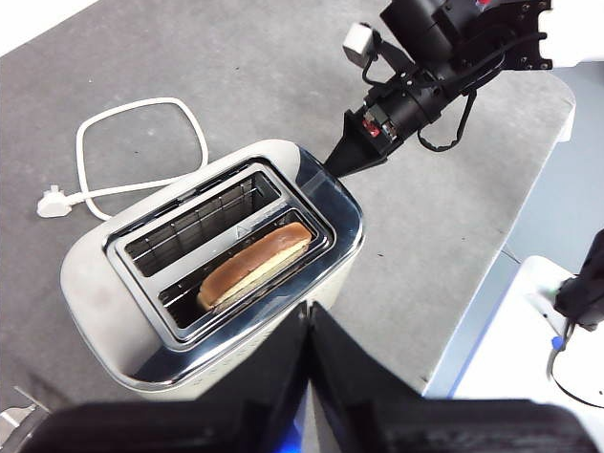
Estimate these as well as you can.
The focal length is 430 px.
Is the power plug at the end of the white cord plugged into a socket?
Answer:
No, the plug is lying loose on the grey surface.
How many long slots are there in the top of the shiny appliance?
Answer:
There are two long slots.
Tell me the distance from the viewpoint to the spot at <161, 12>. Answer in cm. Return JSON.
Answer:
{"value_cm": 77.7}
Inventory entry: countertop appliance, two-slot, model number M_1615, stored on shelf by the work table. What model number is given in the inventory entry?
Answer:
The model number is M_1615.
Distance of the spot at <161, 12> relative to the toaster at <101, 313>? Answer in cm. Return JSON.
Answer:
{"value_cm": 63.6}
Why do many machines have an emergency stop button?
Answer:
It lets someone halt the machine quickly if something goes wrong.
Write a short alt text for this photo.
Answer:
Robot gripper beside a toaster holding bread
